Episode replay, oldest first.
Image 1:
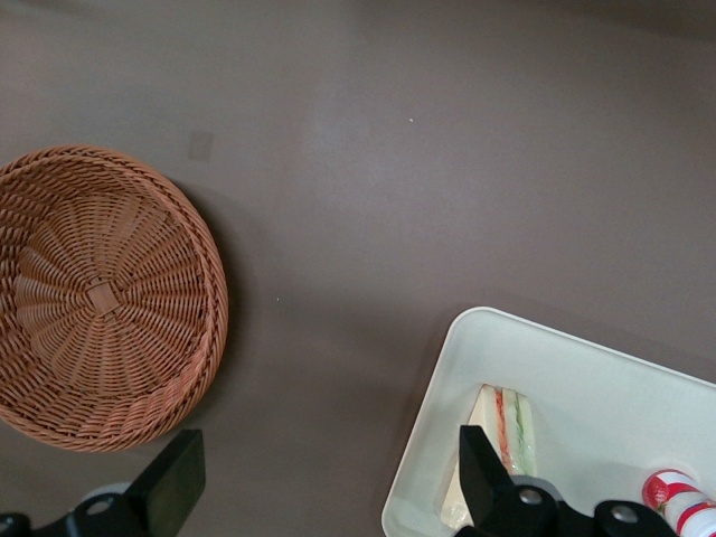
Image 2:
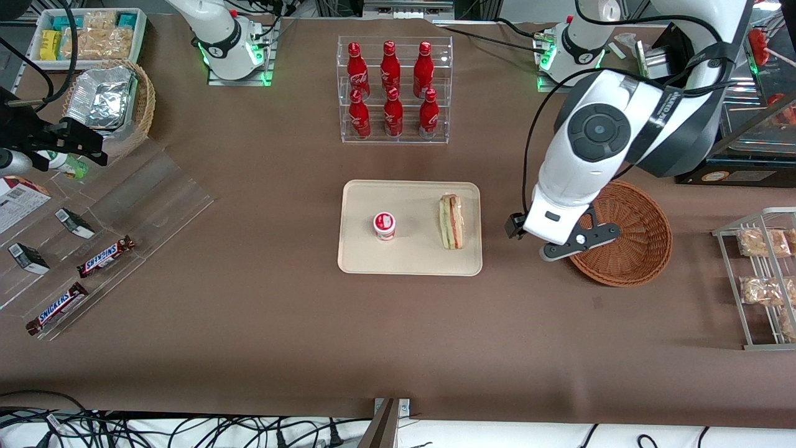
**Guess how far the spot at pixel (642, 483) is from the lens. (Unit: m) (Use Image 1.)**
0.42 meters.

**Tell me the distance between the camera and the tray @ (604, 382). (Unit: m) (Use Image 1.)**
0.42 meters.

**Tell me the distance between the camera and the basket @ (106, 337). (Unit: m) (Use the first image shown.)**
0.45 meters.

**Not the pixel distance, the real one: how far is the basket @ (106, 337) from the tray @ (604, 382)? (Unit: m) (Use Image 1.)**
0.50 meters.

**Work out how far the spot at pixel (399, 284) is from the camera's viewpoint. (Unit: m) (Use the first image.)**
0.43 meters.

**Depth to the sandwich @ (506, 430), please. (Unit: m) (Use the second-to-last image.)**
0.40 meters.

